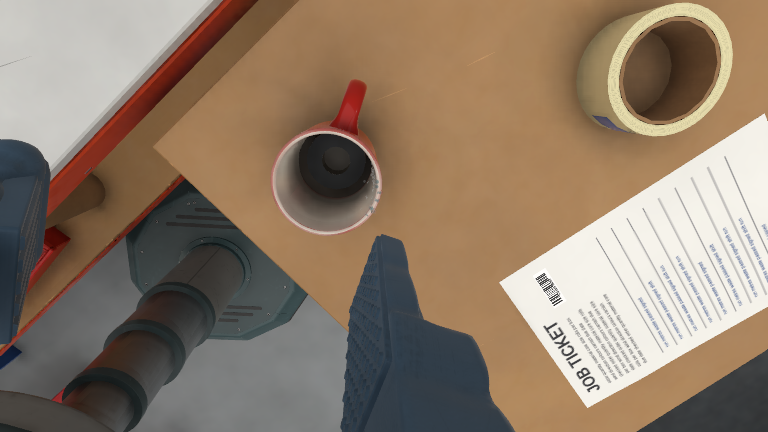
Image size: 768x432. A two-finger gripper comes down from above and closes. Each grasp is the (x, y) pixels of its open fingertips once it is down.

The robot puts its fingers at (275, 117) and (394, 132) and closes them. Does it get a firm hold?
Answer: No

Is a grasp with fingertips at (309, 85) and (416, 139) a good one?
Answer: No

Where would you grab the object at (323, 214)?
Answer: [[275, 152], [382, 197]]

